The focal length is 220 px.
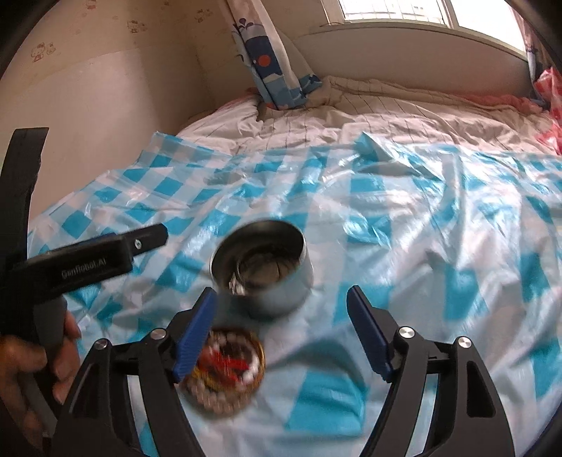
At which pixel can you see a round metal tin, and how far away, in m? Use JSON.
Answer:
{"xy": [261, 269], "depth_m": 0.241}

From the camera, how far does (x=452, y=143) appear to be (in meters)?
0.397

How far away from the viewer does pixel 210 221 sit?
323mm

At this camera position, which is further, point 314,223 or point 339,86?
point 339,86

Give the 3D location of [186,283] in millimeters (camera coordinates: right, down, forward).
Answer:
(-114, 56, 235)

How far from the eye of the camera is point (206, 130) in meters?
0.615

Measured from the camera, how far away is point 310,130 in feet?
1.976

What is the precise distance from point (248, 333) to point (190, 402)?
0.089 metres

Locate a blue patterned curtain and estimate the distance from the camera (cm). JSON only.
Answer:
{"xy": [270, 63], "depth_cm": 67.3}

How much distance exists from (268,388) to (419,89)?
1100 mm

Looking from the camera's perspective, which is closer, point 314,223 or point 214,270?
point 214,270

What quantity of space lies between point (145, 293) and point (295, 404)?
0.229 meters

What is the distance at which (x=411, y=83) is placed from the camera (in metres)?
0.655

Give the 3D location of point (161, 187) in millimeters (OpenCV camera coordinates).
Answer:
(-288, -116, 449)

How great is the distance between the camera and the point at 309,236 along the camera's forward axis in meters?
0.268

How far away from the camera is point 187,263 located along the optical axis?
255 mm

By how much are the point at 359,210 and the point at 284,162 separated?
0.845ft

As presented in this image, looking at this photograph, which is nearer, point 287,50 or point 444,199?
point 444,199

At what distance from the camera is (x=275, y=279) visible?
228 millimetres
